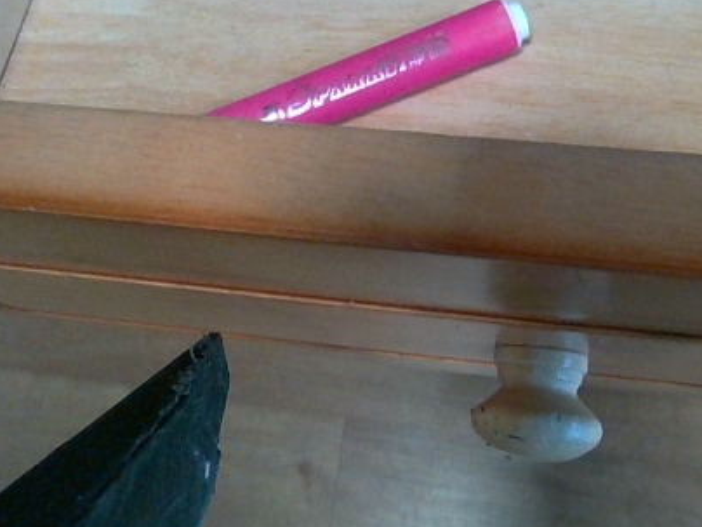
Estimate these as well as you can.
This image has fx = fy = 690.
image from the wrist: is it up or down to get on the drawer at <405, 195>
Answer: Up.
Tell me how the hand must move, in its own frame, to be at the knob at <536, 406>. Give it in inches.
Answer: 0.4 in right, 0.9 in down, 0.4 in forward.
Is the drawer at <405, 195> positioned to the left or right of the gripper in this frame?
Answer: Left.
